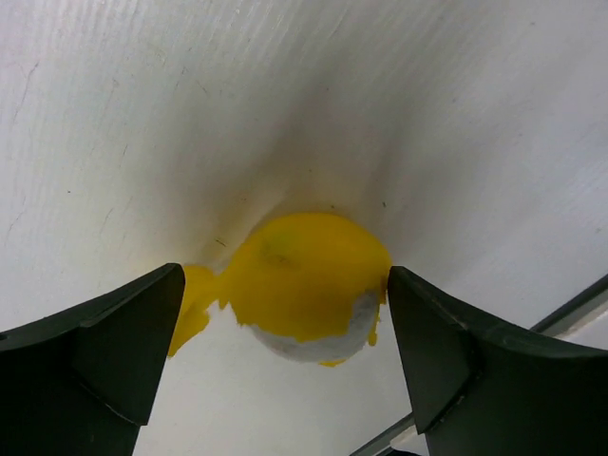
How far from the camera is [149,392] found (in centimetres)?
11.6

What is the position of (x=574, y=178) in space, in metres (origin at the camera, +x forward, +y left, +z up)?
(0.166, -0.125, 0.024)

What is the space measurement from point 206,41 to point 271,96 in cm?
2.7

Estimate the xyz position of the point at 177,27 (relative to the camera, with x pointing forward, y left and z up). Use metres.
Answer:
(0.117, 0.038, 0.065)

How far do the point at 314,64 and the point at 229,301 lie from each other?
0.109m

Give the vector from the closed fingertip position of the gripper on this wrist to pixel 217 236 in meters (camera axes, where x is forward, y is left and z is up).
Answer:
(0.018, 0.030, 0.015)

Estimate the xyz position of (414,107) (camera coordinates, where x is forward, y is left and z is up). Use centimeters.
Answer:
(14.0, -4.5, 4.7)

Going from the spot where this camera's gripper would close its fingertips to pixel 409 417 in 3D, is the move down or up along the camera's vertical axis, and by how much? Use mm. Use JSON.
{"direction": "down", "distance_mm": 39}

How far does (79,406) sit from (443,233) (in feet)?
0.520

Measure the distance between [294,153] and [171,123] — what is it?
0.047 m

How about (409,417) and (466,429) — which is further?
(409,417)

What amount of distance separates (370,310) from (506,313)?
0.119 meters

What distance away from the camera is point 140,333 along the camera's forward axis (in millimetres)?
107

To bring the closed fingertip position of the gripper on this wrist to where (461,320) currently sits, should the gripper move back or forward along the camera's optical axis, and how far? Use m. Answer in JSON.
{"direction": "back", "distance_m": 0.061}

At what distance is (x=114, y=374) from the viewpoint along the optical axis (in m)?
0.092

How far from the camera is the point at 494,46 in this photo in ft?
0.423

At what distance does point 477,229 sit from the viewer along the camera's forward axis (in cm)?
18.0

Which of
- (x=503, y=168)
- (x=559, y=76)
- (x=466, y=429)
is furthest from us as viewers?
(x=503, y=168)

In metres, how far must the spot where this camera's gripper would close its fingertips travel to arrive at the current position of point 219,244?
0.038

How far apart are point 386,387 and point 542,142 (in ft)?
0.616

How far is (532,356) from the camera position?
0.058 meters

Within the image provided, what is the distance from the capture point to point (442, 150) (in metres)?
0.152

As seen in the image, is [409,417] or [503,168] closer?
[409,417]

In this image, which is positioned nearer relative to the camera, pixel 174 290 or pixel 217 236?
pixel 174 290

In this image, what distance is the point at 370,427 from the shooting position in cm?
30.0

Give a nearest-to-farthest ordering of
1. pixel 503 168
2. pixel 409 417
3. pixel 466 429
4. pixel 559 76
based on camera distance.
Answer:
pixel 466 429, pixel 409 417, pixel 559 76, pixel 503 168

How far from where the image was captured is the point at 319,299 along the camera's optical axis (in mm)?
147
